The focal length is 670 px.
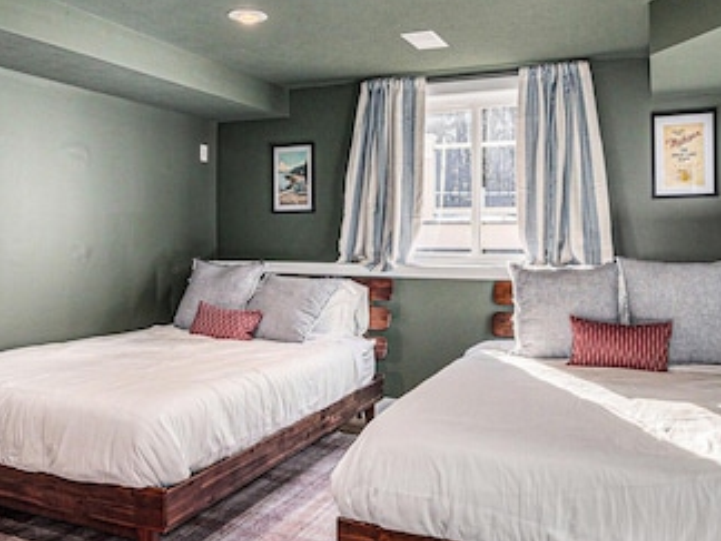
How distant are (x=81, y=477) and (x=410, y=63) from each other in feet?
9.74

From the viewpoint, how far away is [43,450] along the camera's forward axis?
2.79 m

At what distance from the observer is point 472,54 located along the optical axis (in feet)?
13.1

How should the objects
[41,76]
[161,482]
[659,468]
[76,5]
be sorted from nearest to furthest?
[659,468] < [161,482] < [76,5] < [41,76]

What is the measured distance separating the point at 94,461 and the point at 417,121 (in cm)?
297

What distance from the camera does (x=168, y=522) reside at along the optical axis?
2645 mm

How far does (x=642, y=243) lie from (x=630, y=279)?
862 mm

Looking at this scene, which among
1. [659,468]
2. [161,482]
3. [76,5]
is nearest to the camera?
[659,468]

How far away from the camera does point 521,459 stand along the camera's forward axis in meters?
2.07

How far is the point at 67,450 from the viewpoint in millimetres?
2734

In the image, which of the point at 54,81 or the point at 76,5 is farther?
the point at 54,81

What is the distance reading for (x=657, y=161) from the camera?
4069 mm

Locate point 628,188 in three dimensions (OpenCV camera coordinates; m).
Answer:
(1.71, -0.53, 4.15)

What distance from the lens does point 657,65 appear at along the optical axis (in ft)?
10.6

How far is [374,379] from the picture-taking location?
4.51 metres

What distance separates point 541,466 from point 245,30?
8.75 feet

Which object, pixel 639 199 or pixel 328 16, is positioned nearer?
pixel 328 16

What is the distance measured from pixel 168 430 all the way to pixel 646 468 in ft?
5.60

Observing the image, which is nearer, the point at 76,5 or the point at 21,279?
the point at 76,5

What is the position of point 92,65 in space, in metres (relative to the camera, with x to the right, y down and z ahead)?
(-1.42, -1.10, 3.53)

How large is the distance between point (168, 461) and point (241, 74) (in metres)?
2.85

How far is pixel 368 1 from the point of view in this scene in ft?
9.96

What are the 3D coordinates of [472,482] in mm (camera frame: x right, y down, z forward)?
(348, 633, 2107)
